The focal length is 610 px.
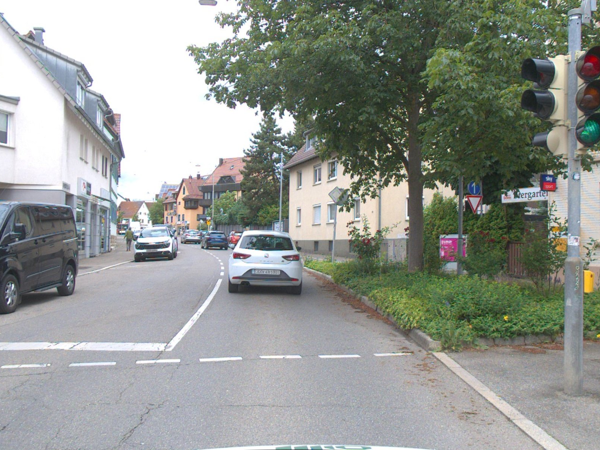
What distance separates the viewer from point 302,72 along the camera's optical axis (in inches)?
472

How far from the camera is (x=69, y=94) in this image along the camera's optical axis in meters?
27.9

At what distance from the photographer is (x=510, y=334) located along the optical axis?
8.01 meters

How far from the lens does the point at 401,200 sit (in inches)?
1407

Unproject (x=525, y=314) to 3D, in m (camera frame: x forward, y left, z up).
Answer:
(8.31, -3.08, -1.16)

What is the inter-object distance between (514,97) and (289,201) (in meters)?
48.5

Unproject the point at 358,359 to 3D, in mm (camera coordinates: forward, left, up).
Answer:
(7007, -678, -1476)

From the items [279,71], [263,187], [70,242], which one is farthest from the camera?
[263,187]

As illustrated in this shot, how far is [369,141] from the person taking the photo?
15.2m

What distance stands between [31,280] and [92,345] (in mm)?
4456

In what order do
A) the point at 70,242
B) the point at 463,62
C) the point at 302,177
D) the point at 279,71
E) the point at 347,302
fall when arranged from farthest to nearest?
the point at 302,177 → the point at 70,242 → the point at 347,302 → the point at 279,71 → the point at 463,62

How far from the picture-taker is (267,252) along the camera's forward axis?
1332 centimetres

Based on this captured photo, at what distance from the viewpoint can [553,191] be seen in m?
21.5

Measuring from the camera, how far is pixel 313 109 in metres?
14.9

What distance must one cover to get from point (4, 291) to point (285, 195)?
4799 centimetres

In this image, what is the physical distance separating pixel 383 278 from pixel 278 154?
44534 millimetres

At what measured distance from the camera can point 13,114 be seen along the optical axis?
24.1 metres

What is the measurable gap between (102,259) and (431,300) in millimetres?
24499

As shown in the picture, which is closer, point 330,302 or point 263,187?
point 330,302

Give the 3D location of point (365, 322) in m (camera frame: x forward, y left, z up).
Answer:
(9.85, -1.05, -1.50)

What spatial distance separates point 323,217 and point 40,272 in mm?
32706

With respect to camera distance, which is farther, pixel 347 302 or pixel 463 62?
pixel 347 302

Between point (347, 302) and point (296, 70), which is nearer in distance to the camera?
point (296, 70)
